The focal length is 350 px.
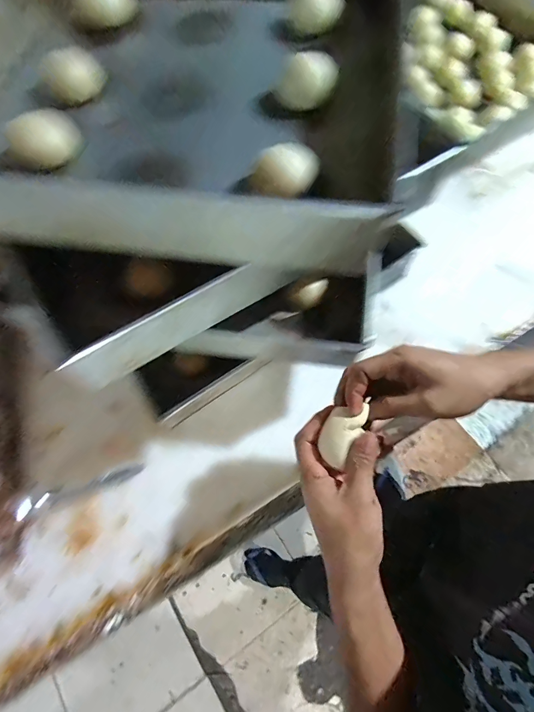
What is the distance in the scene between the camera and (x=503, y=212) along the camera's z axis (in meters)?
0.59

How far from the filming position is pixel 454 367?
0.28m

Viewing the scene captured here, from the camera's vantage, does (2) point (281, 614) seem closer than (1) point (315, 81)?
No

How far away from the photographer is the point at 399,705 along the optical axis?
0.28m

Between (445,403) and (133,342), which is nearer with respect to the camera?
(445,403)

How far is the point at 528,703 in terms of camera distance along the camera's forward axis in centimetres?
18.5

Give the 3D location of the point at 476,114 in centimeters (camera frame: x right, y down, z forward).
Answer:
(36.3, -41.8, 60.7)

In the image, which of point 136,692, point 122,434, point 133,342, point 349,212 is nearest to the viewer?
point 349,212

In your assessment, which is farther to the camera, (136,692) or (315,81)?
(136,692)

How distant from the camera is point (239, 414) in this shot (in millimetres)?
474

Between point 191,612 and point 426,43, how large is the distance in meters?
1.70

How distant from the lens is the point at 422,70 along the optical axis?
0.65 meters

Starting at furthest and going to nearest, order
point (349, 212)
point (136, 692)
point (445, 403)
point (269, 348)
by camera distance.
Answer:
point (136, 692)
point (269, 348)
point (445, 403)
point (349, 212)

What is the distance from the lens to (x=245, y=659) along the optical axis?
1137 millimetres

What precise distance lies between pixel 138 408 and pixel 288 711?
4.048 ft

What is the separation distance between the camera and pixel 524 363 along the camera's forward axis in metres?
0.29

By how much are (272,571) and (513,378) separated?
118.3 centimetres

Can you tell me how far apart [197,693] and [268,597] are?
1.123 ft

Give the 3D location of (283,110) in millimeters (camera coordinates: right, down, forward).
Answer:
(16, -240, 343)

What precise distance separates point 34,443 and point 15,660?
0.742 ft

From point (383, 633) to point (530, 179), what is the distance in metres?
0.70

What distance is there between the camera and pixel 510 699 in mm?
196

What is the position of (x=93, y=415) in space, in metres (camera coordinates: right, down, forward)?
(-0.235, 0.081, 0.474)
